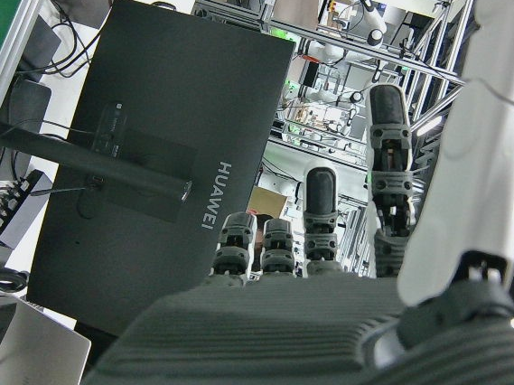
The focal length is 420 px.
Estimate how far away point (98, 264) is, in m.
0.66
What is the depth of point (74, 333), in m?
0.73
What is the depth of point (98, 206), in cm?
66.5
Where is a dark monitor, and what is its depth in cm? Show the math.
Location: (195, 82)
Opposite edges: (109, 332), (203, 19)
Apparent size = √((203 - 109)² + (332 - 19)²) = 327 px
Real size ≈ 51.8 cm
Distance = focal length × real size / apparent size = 420 × 51.8 / 327 = 66.5 cm
